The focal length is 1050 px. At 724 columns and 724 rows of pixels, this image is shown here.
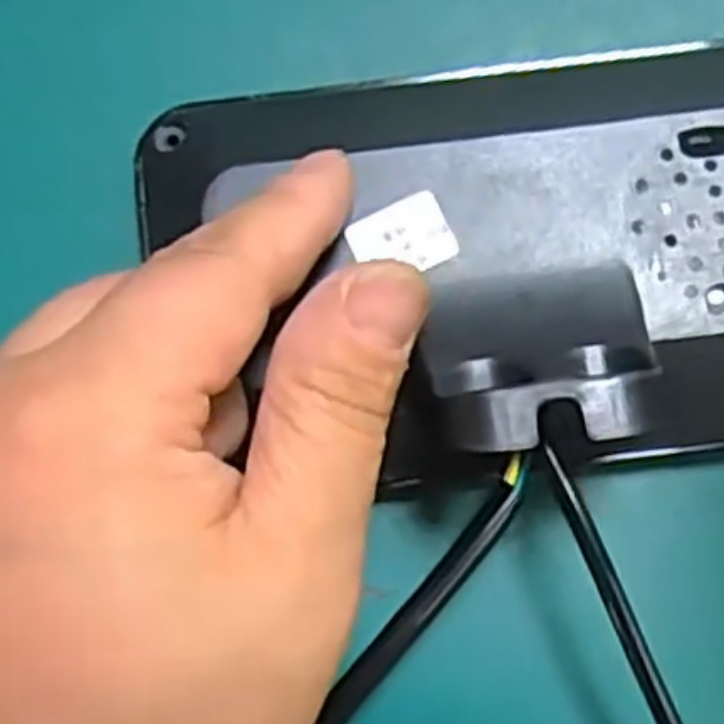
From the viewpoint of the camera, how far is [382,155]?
22.1 centimetres

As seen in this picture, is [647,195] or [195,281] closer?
[195,281]

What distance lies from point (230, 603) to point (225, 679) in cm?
1.1

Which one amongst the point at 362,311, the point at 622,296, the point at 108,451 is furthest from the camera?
the point at 622,296

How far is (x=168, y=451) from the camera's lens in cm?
16.3

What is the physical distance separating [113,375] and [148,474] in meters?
0.017

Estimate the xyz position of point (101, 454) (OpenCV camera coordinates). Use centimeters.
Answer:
(-3.9, 1.4, 15.7)

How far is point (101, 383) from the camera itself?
0.533ft

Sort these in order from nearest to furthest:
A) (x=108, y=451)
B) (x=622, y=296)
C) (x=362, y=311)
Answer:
1. (x=108, y=451)
2. (x=362, y=311)
3. (x=622, y=296)

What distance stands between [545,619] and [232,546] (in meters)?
0.094

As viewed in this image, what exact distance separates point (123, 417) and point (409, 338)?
5.1cm

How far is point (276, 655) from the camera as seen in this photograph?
165mm

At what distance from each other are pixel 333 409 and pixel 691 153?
0.325 feet

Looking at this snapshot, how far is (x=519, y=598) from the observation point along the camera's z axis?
0.759 ft

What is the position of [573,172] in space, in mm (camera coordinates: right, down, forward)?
(44, -40, 218)

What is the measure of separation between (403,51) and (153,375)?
0.125 meters

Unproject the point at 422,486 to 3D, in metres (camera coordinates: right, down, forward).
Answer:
(0.014, 0.028, 0.235)

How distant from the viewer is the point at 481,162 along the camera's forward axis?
221 mm

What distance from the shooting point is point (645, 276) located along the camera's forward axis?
0.699ft

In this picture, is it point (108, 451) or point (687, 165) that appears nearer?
point (108, 451)

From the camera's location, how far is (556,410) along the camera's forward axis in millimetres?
179

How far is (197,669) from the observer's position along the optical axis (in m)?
0.154

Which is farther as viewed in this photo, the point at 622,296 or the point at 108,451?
the point at 622,296
